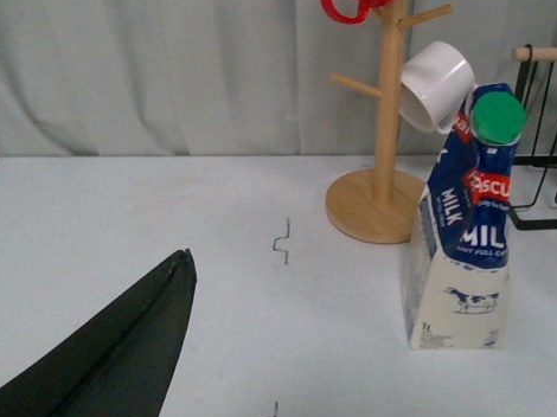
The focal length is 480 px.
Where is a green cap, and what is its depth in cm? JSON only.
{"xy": [498, 117], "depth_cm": 27.2}
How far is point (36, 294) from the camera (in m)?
0.418
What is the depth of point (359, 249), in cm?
47.1
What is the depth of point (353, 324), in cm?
39.3
